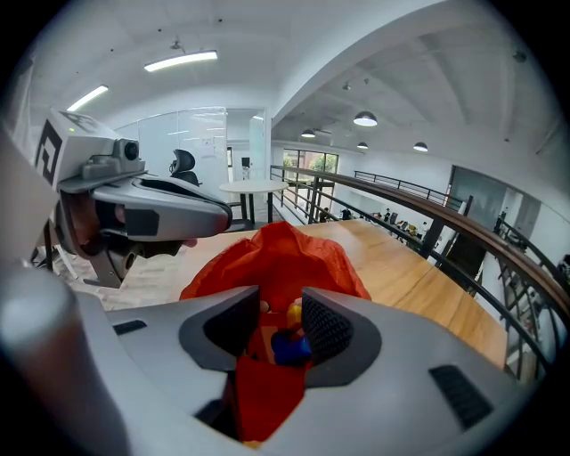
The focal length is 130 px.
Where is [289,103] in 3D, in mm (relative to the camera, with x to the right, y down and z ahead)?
(160, -2153, 1929)

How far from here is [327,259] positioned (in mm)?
139

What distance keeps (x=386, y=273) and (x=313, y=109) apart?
6187 mm

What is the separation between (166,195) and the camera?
0.263 ft

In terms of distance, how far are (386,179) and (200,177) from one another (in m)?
7.84

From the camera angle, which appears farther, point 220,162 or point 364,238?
point 220,162

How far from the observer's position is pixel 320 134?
16.620 feet

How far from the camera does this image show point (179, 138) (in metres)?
2.42

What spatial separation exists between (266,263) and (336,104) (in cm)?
589.6

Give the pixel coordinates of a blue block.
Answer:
[290,348]

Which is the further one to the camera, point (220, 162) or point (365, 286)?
point (220, 162)

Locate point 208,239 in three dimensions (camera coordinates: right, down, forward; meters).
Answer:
(-0.339, 0.069, 0.589)

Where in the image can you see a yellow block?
(292,313)

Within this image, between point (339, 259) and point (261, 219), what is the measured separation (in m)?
2.90

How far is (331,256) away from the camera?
14.0 cm

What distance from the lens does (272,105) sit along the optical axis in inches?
103.33

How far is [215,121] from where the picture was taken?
2510mm

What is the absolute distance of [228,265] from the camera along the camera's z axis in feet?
0.46

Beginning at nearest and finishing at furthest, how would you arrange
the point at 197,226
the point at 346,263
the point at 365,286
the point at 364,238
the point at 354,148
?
the point at 197,226, the point at 346,263, the point at 365,286, the point at 364,238, the point at 354,148
